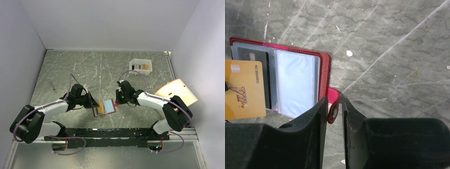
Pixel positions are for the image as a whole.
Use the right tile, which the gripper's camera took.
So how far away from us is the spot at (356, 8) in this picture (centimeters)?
13.9 centimeters.
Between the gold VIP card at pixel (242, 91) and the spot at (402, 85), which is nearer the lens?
The spot at (402, 85).
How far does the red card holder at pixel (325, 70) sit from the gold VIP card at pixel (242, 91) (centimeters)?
10.8 centimeters.
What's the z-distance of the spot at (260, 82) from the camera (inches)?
6.9 inches.
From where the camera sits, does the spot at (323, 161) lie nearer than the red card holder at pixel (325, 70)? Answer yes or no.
No.
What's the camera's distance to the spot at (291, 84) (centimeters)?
18.0 centimeters.
